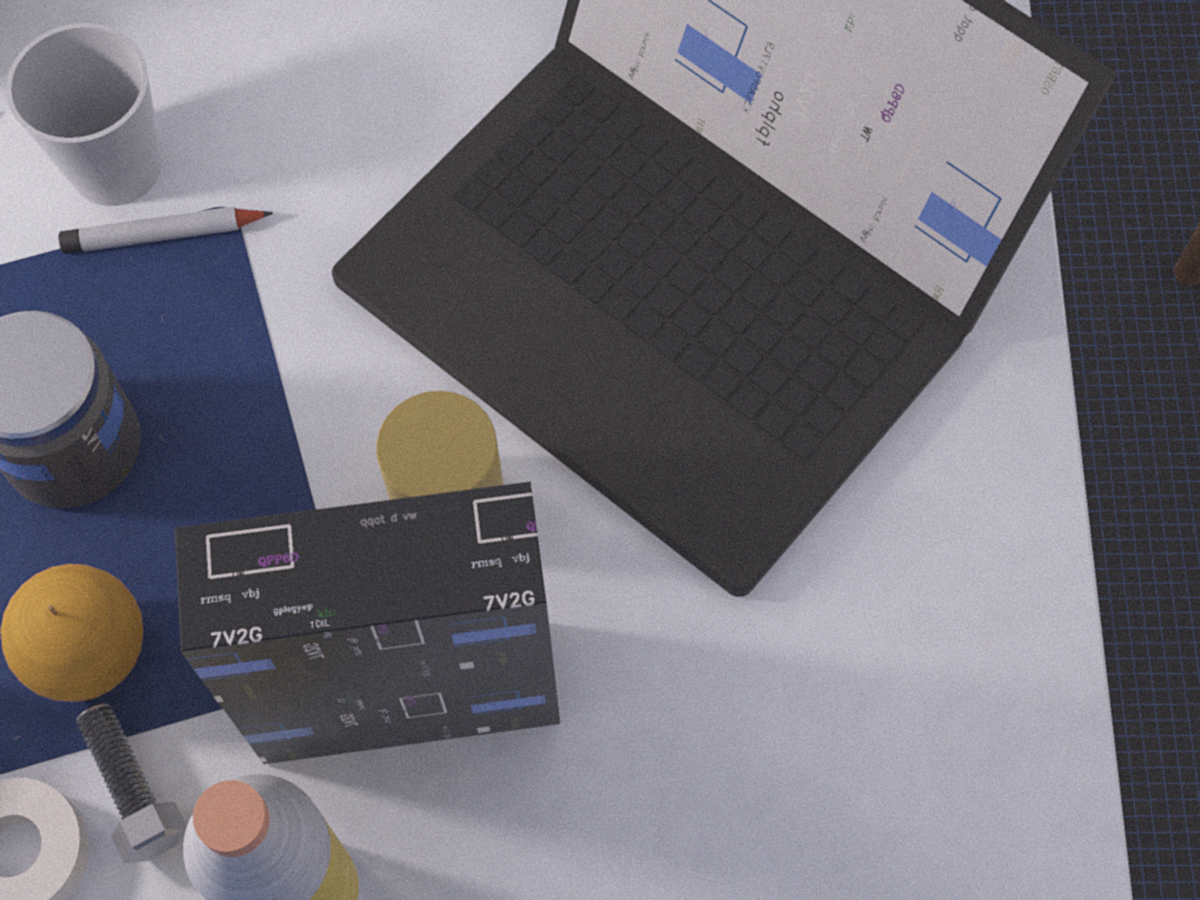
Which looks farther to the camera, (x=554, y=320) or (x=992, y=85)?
(x=554, y=320)

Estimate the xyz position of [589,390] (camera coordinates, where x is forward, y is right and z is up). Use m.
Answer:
(1.067, -0.006, 0.034)

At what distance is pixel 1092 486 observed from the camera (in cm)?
170.5

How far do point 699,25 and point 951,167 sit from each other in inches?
6.71

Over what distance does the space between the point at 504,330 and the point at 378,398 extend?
0.082 metres

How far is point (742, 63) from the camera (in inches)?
42.32

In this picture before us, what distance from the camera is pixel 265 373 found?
1085 millimetres

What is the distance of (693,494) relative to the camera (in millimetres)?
1041

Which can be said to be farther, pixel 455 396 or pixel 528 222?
pixel 528 222

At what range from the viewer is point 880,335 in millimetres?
1077

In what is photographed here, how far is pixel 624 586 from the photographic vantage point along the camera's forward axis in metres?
1.034

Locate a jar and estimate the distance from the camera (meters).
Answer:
[61, 413], 0.969 meters

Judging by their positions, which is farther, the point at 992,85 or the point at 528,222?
the point at 528,222

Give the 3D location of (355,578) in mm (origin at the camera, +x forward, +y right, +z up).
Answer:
(819, -106, -56)

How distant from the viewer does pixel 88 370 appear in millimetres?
978

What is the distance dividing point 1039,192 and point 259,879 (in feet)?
1.736

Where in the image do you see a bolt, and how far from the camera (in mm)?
(129,790), 968 mm

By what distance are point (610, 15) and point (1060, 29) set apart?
36.17 inches

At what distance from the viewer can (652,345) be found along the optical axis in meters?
1.076
